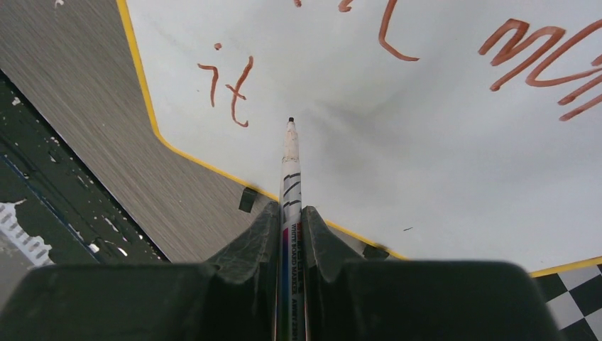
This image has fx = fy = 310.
### Taking 240 mm as the threshold, is point x=542, y=126 beyond it from the camera?
no

### Identify the one closer to the camera: point x=287, y=28 or point x=513, y=54.
That would be point x=513, y=54.

### Point x=83, y=42 or point x=461, y=75: which one is farther away from the camera?
It would be point x=83, y=42.

### I'd like to know the distance between point x=513, y=54 and point x=461, y=75. I need it in millimetres.
About 21 mm, straight-line.

